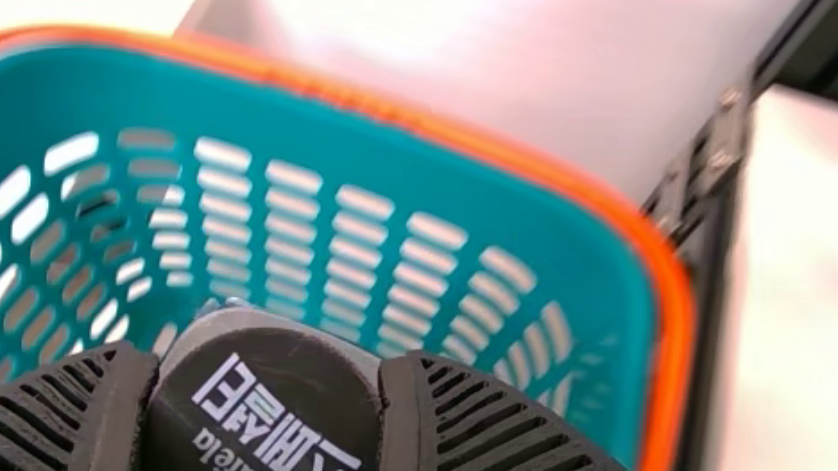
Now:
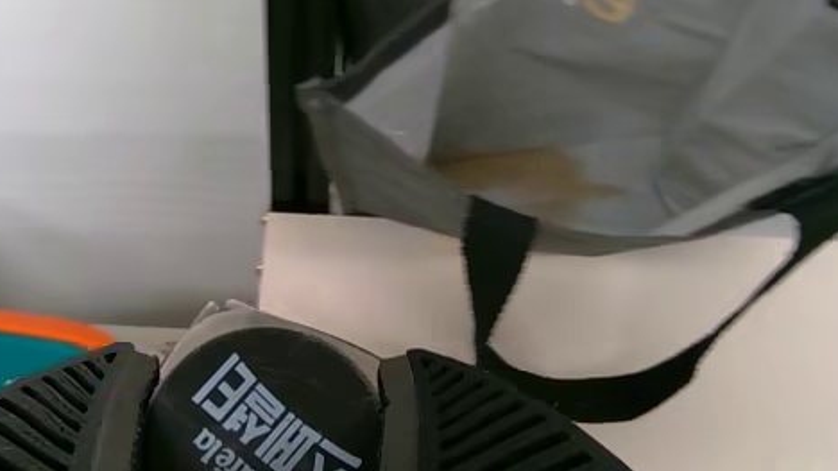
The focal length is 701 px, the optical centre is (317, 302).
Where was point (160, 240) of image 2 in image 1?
[472, 95]
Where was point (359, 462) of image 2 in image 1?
moved
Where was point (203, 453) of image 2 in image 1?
moved
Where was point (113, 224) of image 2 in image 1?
[429, 62]
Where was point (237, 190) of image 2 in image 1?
[600, 56]
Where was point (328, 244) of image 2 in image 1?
out of view
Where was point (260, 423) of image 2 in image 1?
moved
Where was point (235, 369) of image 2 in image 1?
moved
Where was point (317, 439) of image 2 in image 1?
moved
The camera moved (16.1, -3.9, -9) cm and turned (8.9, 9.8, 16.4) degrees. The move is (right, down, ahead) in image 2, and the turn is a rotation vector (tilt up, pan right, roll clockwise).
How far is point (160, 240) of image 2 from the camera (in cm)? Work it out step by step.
Same point in image 1: (472, 95)
Lens distortion: small
Without the rotation = (472, 95) rotated by (-8.9, -9.8, -16.4) degrees = (302, 194)
Disparity in x = 302 − 160 = 142 px
Pixels from centre = 302 − 317 = -15 px
Depth = (focal length × move right − pixels from centre × move ahead) / disparity = (701 × 16.1 − (-15) × (-9)) / 142 = (11286.1 − 135) / 142 = 11151.1 / 142 = 78.5 cm
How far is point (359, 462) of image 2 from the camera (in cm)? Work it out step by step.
Same point in image 1: it moved, so can't triangulate
Depth by eye ≈ 10.6 cm
